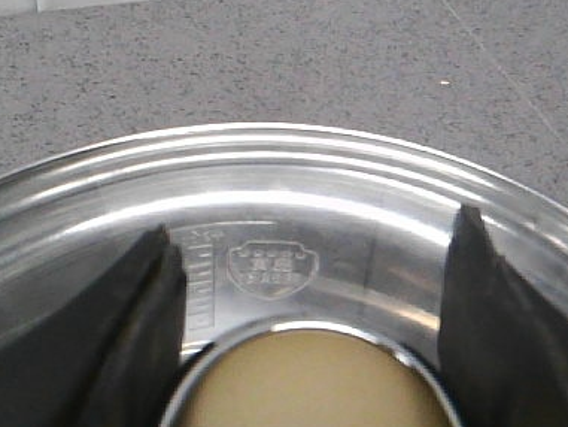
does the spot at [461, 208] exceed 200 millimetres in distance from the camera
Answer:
no
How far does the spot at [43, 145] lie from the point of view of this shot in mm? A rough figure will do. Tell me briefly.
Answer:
390 millimetres from the camera.
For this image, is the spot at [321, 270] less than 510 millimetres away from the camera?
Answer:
yes
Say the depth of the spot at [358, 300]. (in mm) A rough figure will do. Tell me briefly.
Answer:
It's 209 millimetres away.
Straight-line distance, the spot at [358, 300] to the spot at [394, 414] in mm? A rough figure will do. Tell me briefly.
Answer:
The distance is about 110 millimetres.
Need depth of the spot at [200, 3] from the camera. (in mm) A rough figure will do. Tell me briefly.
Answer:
It's roughly 486 millimetres from the lens.
